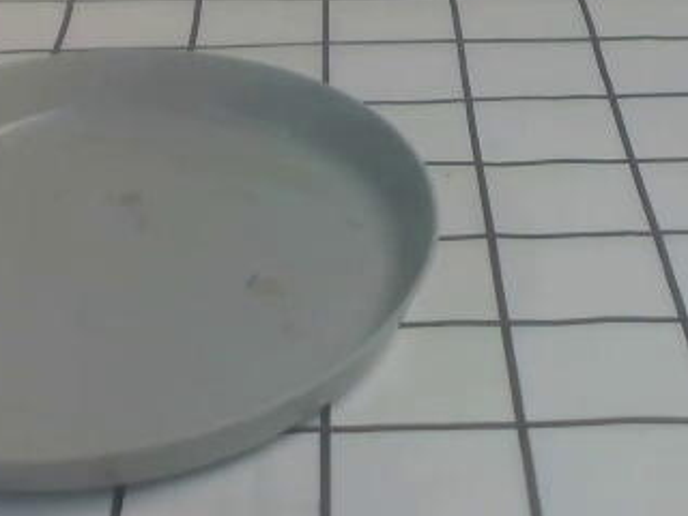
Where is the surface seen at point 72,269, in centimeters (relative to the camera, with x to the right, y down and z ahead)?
(-7.8, 0.4, 38.1)

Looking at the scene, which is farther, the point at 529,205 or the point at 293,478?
the point at 529,205

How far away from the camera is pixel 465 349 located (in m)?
0.35

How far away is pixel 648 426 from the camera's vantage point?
326 millimetres

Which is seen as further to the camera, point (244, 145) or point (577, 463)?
point (244, 145)

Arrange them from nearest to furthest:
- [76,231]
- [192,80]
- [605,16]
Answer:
[76,231] < [192,80] < [605,16]

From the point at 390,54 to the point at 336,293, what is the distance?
149mm

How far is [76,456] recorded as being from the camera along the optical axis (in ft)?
0.98

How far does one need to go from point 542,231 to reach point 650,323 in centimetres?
5.2

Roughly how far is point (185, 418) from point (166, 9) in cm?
23.9

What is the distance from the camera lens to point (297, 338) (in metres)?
0.35

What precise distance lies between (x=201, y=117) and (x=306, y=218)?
6.6cm

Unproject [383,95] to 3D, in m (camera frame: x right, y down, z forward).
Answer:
(0.014, -0.057, 0.466)

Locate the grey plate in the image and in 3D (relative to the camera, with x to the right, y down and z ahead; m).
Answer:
(61, 276), at (-0.081, 0.005, 0.379)

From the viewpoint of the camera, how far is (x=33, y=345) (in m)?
0.35

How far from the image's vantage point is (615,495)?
1.006ft

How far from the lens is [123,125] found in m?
0.44

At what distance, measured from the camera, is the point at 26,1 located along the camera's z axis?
53.1 centimetres
